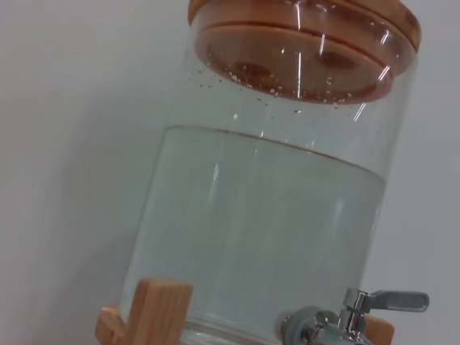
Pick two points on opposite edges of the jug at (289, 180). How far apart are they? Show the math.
Actual size ≈ 13.9 cm
Edge pixels: (160, 150), (381, 202)
Apparent size = √((381 − 160)² + (202 − 150)²) = 227 px
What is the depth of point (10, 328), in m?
0.417
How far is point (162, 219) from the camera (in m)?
0.295
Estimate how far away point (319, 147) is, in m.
0.285
